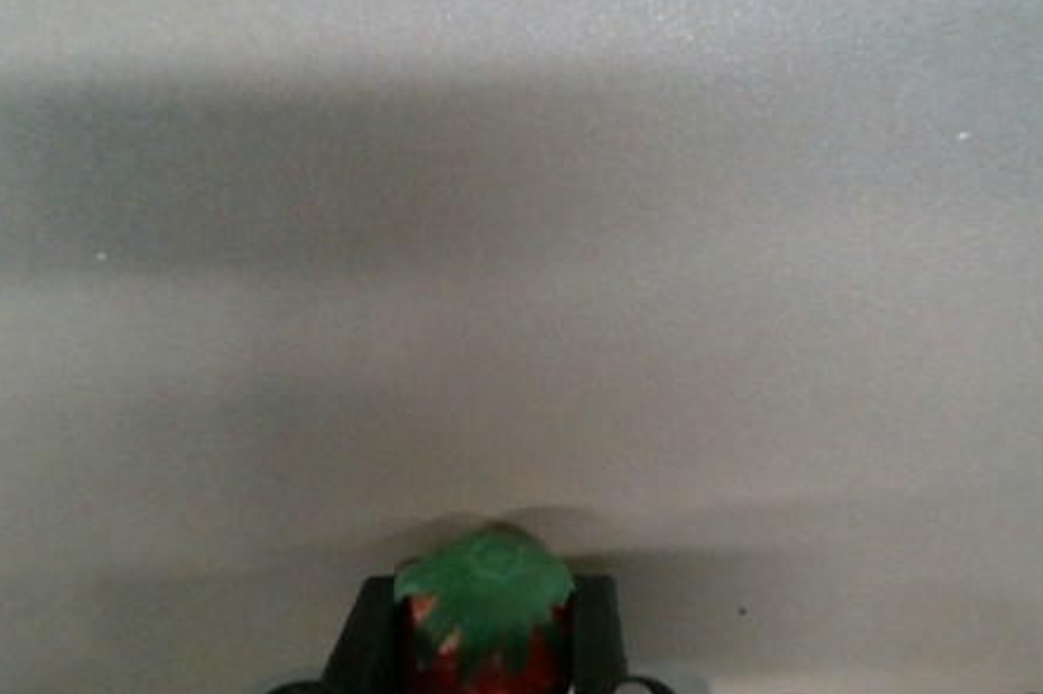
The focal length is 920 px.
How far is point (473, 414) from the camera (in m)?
0.150
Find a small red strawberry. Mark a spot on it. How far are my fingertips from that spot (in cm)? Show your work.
Where the fingertips would meet: pixel (490, 636), depth ≈ 16.4 cm
Small red strawberry: pixel (482, 650), depth ≈ 13.7 cm
Ahead = object depth - fingertip depth = 13.7 - 16.4 = -2.7 cm
Right of the fingertips ≈ 0.0 cm
Down from the fingertips ≈ -0.7 cm
Total distance = sqrt(ahead^2 + right^2 + down^2) = sqrt((-2.7)^2 + 0.0^2 + (-0.7)^2) = 2.8 cm
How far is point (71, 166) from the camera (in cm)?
13.6
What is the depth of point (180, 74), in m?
0.133
